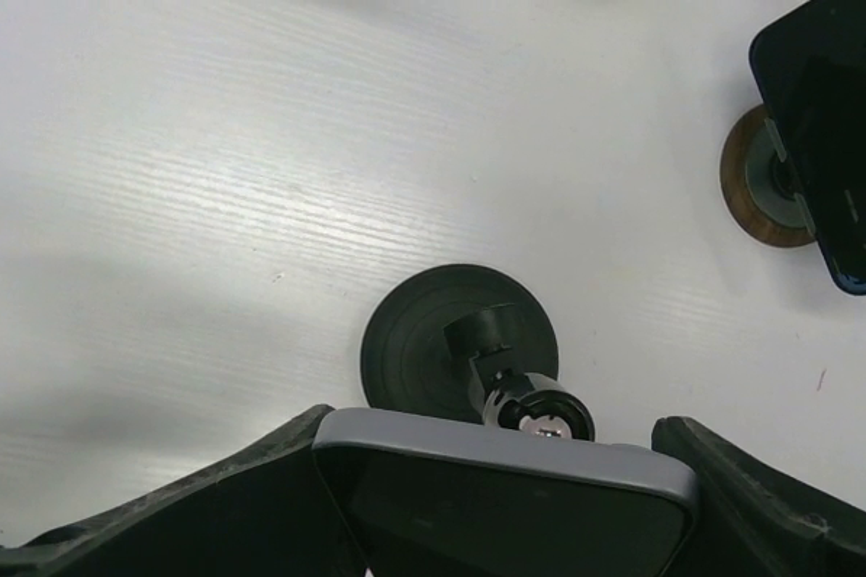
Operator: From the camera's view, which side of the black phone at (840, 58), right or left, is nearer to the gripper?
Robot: left
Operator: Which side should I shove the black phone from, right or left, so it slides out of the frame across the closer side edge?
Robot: left
